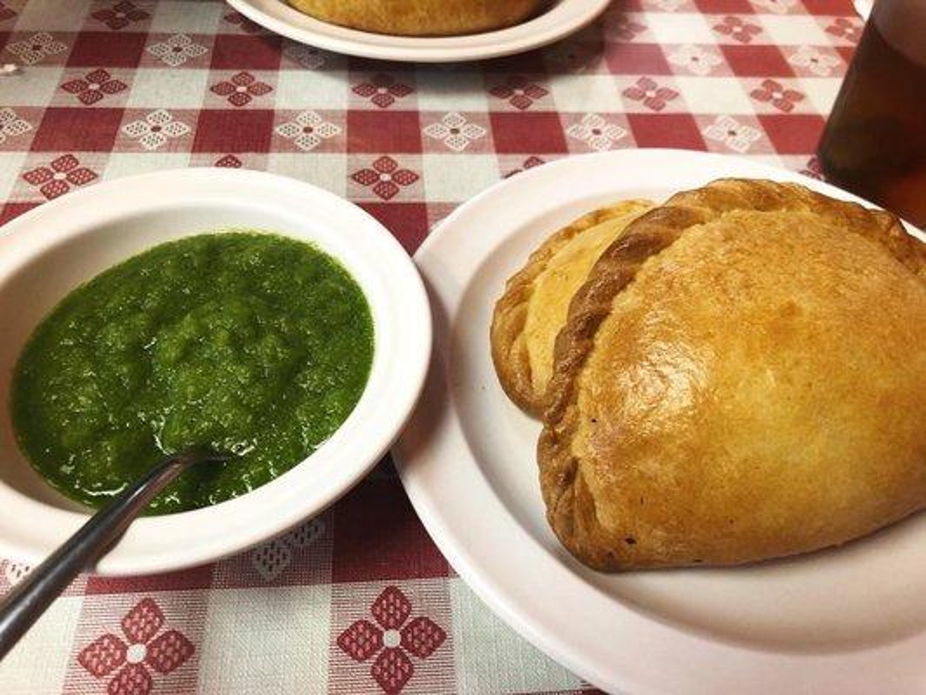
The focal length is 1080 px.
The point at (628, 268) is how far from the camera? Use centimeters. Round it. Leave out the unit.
32
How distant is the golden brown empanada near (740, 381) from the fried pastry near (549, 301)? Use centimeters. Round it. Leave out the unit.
8
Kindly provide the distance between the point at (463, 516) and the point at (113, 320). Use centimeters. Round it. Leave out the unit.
13
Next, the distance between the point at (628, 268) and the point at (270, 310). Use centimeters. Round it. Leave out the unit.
12
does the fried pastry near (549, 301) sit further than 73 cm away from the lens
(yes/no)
No.
